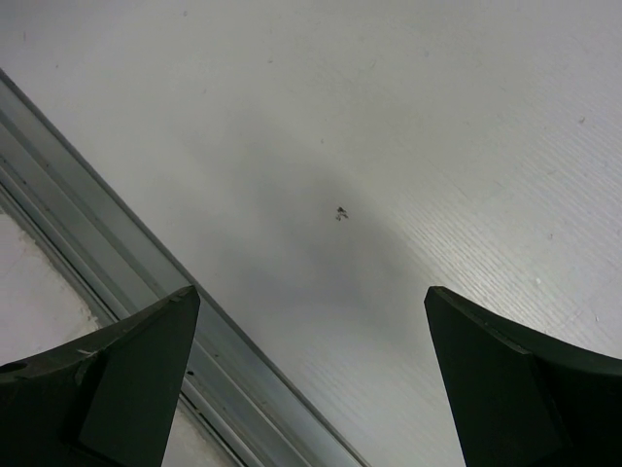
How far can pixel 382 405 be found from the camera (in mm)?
266

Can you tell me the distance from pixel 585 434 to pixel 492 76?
254mm

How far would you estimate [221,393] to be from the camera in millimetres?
292

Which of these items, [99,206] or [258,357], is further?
[99,206]

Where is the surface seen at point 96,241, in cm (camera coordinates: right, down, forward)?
(-18.7, 0.5, 32.4)

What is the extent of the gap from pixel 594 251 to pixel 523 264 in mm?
44

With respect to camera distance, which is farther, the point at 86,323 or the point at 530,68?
the point at 86,323

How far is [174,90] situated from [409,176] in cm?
19.8

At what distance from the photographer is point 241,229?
29.0 cm

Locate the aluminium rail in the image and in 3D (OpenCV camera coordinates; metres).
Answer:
[118,224], at (-0.166, -0.010, 0.319)

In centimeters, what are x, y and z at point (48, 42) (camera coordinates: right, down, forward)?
(-23.6, -17.1, 33.3)

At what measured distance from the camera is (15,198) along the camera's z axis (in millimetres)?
347

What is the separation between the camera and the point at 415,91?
10.57 inches

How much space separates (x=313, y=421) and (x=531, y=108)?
0.265 m

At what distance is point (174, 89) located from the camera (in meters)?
0.306

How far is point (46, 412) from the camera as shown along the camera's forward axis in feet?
0.216

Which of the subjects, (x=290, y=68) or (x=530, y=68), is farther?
(x=290, y=68)

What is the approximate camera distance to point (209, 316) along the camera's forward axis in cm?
29.6
